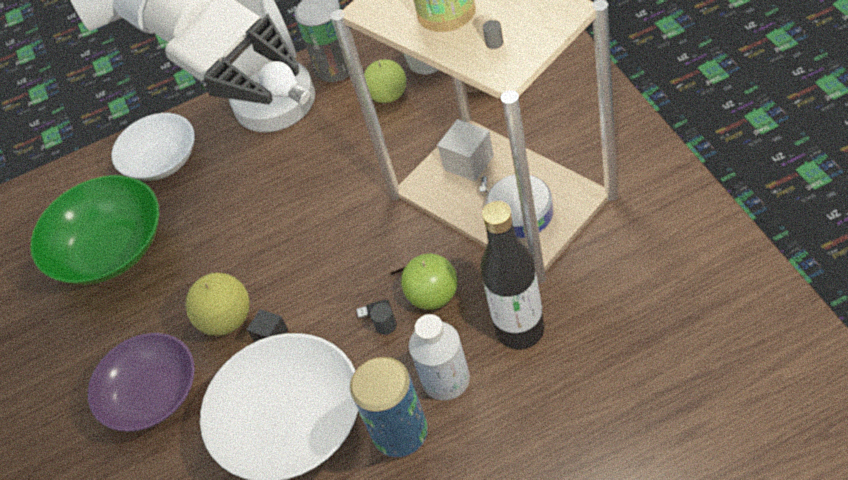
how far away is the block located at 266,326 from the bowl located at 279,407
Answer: Roughly 0.3 feet
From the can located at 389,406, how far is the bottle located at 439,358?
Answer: Roughly 0.3 feet
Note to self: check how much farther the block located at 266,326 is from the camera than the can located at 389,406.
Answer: Roughly 0.6 feet
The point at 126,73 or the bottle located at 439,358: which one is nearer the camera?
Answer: The bottle located at 439,358
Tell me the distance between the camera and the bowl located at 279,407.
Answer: Roughly 4.2 feet
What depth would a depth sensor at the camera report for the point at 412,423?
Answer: Roughly 3.9 feet
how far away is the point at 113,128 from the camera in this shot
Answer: Roughly 8.6 feet
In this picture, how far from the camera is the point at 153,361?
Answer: Roughly 4.5 feet
